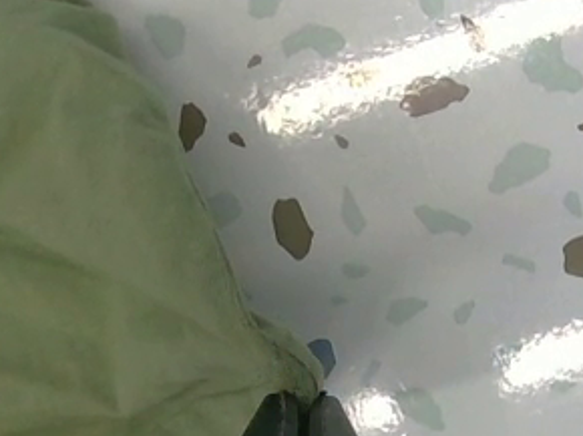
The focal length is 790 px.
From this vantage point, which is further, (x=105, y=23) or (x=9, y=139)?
(x=105, y=23)

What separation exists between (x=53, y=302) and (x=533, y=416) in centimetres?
16.5

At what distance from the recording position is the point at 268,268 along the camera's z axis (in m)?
0.267

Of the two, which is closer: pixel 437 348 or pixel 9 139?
pixel 9 139

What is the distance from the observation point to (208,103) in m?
0.267

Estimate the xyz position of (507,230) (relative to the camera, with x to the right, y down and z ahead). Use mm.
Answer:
(69, 4, 254)

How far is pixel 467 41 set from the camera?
253 mm

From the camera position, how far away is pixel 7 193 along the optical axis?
231 mm

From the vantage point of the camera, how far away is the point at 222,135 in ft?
0.875

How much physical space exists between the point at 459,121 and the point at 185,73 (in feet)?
0.295

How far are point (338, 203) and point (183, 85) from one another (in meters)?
0.064

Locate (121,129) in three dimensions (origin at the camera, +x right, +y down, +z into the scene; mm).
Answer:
(-44, -22, 211)

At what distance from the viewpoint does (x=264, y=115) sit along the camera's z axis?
10.40 inches

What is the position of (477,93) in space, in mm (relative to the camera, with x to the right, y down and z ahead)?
(58, -39, 253)

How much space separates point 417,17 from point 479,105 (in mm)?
34

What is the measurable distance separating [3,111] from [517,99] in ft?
0.503

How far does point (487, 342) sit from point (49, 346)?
14.8 centimetres

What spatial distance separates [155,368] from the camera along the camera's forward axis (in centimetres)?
24.1

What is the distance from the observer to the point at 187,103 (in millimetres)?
268

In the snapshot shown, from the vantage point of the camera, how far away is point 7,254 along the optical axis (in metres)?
0.265

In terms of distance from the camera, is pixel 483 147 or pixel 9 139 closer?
pixel 9 139
